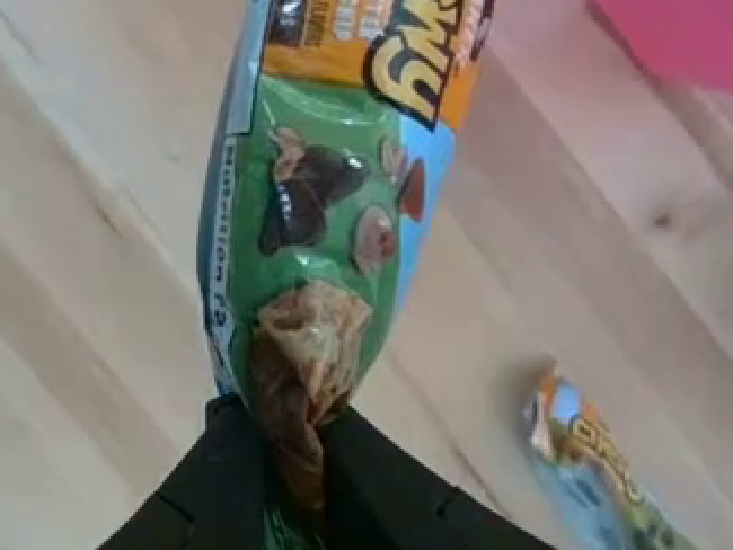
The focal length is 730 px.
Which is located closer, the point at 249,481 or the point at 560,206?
the point at 249,481

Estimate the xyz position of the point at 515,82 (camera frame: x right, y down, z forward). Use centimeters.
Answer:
(4.8, -6.4, 26.2)

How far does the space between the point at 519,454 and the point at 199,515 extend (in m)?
0.226

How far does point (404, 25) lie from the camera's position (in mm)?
96

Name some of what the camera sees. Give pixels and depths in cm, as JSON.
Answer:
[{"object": "green-and-orange granola bar", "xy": [334, 161], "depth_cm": 9.3}]

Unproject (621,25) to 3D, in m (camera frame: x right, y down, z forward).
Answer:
(0.080, -0.079, 0.258)

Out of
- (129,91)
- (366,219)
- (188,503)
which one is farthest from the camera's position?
(129,91)

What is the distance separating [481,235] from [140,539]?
218mm

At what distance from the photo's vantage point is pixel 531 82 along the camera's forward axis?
0.262m

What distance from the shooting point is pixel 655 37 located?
25.9cm

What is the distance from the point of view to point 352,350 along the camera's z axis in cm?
9.2

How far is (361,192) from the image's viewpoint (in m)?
0.093

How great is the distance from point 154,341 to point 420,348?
98 millimetres

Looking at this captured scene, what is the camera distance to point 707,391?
27.8cm

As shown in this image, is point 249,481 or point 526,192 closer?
point 249,481

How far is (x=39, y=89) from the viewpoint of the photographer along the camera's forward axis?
0.255 metres

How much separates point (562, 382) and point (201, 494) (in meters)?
0.220

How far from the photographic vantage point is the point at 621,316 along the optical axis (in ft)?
0.896
